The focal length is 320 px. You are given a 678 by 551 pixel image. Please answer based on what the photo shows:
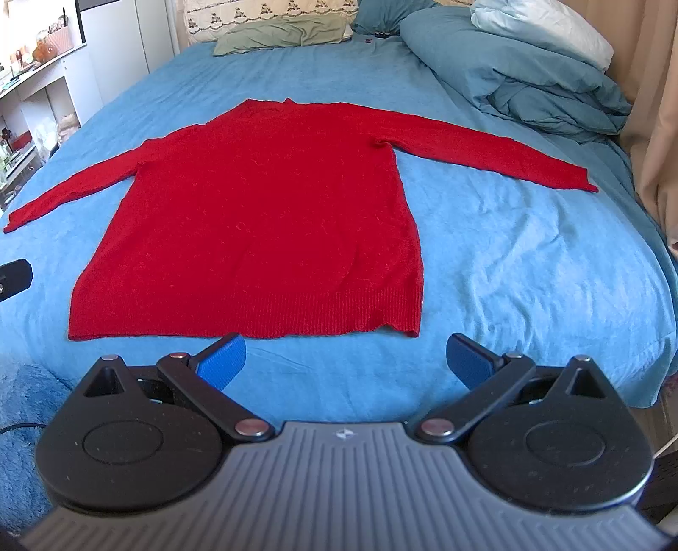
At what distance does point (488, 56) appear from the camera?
59.7 cm

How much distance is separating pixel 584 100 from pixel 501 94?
24.6 centimetres

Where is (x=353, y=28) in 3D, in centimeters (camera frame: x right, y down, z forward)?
(4.5, -135.6, 134.9)

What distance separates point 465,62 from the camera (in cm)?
64.6

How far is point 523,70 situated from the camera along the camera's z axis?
0.554 m

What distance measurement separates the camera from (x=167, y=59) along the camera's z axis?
135.6 centimetres

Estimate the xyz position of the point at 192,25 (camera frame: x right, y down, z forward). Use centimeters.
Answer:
(-90.8, -148.4, 127.1)

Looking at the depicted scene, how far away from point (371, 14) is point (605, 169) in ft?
4.706

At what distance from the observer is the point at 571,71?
505mm

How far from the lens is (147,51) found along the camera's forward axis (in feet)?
3.723

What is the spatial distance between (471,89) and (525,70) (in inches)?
6.19

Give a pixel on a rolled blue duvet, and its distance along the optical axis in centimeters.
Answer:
[529,75], 55.3 centimeters

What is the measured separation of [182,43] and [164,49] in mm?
181

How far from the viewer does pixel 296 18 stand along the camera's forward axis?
1.308m

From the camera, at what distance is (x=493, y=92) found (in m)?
0.607
